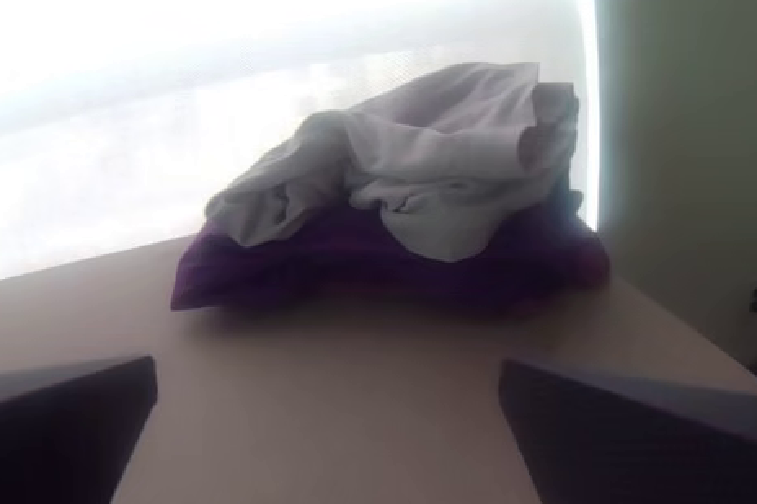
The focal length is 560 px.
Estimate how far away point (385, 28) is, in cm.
71.3
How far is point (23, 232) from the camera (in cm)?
72.2
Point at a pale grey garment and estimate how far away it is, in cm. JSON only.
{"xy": [442, 155], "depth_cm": 30.2}
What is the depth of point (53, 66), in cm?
67.5
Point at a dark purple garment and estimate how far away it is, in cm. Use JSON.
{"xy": [345, 256], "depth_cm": 35.4}
